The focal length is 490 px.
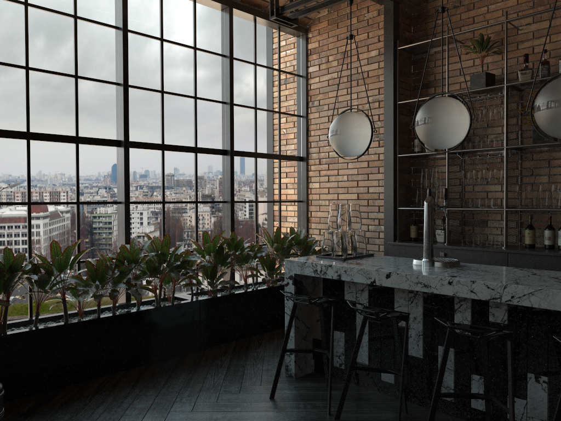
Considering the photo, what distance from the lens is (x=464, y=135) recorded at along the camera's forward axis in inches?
121

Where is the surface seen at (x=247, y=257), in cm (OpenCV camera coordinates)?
(-33, 48, 488)

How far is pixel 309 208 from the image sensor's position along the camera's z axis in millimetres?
6118

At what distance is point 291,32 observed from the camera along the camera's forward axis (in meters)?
6.00

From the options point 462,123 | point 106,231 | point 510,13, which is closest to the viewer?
point 462,123

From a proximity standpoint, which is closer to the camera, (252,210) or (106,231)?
(106,231)

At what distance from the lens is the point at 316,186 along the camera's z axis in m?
6.04

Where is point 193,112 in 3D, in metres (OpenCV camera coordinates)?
(-0.90, -1.01, 4.99)

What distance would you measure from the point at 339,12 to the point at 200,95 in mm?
2024

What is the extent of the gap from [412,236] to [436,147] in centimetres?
229

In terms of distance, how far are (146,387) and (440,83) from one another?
419 cm

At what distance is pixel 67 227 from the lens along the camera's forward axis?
13.5 ft

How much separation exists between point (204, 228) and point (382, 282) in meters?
2.49

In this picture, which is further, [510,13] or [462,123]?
[510,13]

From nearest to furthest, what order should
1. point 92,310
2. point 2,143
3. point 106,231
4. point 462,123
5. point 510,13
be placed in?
point 462,123
point 2,143
point 92,310
point 106,231
point 510,13

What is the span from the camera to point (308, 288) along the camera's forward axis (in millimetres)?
3768

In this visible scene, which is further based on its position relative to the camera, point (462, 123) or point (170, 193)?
point (170, 193)

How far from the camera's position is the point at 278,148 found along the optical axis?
5859mm

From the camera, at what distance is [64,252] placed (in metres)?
3.58

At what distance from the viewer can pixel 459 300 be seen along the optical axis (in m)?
2.96

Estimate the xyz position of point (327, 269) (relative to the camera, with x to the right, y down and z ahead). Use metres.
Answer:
(0.33, 0.42, 3.42)

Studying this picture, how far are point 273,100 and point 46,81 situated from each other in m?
2.60

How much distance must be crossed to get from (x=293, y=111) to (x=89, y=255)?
9.98ft
